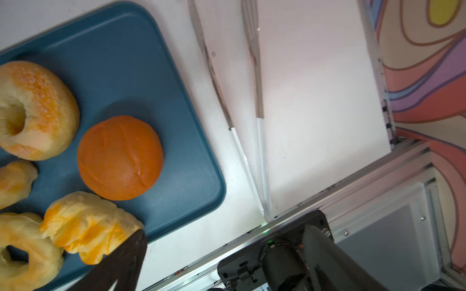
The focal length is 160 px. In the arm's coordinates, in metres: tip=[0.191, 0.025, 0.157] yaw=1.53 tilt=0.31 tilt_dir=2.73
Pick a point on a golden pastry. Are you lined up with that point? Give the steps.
Golden pastry: pixel (86, 225)
Where the gripper would land: (215, 165)
Error right in the picture ≈ -0.155 m
Error up in the picture ≈ -0.056 m
Picture right, in the arm's axes = (cos(yaw), sin(yaw)) = (cos(1.53), sin(1.53)) = (0.041, 0.999)
Picture up, in the arm's axes = (-sin(yaw), cos(yaw)) = (-0.999, 0.041)
Move = error right * picture right + error up * picture up = -0.155 * (0.041, 0.999) + (-0.056) * (-0.999, 0.041) = (0.050, -0.157) m
Target = tip + move = (0.191, 0.025) + (0.050, -0.157) = (0.241, -0.132) m
Length of the move = sqrt(0.050^2 + (-0.157)^2) = 0.165 m
Lined up (within 0.02 m)? 0.165 >= 0.02, so no
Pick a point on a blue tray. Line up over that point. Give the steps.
Blue tray: pixel (105, 52)
Where the gripper would land: (215, 165)
Error right in the picture ≈ -0.135 m
Error up in the picture ≈ 0.137 m
Picture right, in the arm's axes = (cos(yaw), sin(yaw)) = (cos(1.53), sin(1.53)) = (0.041, 0.999)
Picture up, in the arm's axes = (-sin(yaw), cos(yaw)) = (-0.999, 0.041)
Move = error right * picture right + error up * picture up = -0.135 * (0.041, 0.999) + 0.137 * (-0.999, 0.041) = (-0.142, -0.129) m
Target = tip + move = (0.191, 0.025) + (-0.142, -0.129) = (0.049, -0.104) m
Length of the move = sqrt((-0.142)^2 + (-0.129)^2) = 0.192 m
Lined up before the move (within 0.02 m)? 0.192 >= 0.02, so no
